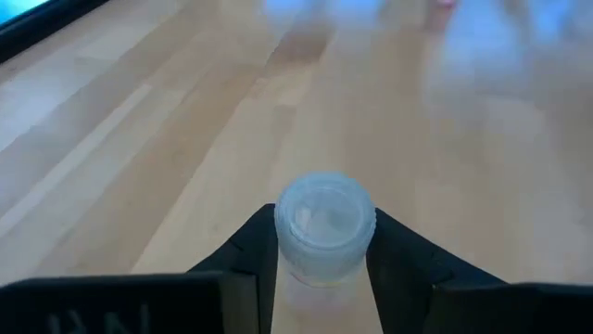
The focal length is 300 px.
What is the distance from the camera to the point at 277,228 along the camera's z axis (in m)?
0.089

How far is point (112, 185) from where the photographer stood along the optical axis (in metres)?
0.192

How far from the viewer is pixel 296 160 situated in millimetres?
203

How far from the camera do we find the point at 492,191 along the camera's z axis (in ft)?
0.609

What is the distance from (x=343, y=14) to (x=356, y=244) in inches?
13.01

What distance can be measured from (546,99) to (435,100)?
0.303 feet

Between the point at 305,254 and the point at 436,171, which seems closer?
the point at 305,254

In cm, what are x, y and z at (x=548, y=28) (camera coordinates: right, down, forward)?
(27.1, -15.4, 32.3)

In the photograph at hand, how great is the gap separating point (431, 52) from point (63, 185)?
32.4 cm

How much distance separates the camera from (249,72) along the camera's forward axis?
27.1 cm

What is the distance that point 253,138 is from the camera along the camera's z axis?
0.713ft

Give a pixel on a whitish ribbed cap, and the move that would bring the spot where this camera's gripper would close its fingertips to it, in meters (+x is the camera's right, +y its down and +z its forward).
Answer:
(323, 227), offset (-0.003, -0.002, -0.018)

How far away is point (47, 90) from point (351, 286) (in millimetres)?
295

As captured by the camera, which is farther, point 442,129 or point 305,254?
point 442,129

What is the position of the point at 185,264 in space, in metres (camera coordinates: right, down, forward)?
(-0.060, 0.050, 0.158)

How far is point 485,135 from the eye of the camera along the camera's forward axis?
21.8 cm

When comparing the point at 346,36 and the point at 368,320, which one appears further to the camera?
the point at 346,36

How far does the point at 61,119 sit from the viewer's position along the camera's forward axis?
0.762 ft
